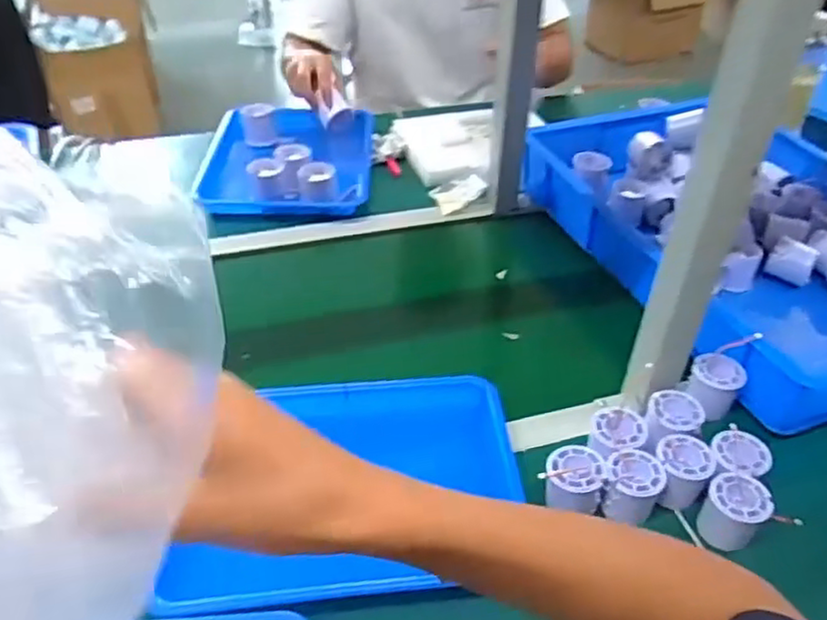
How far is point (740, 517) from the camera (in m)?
0.648
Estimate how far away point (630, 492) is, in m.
0.659
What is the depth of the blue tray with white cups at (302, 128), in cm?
114.4
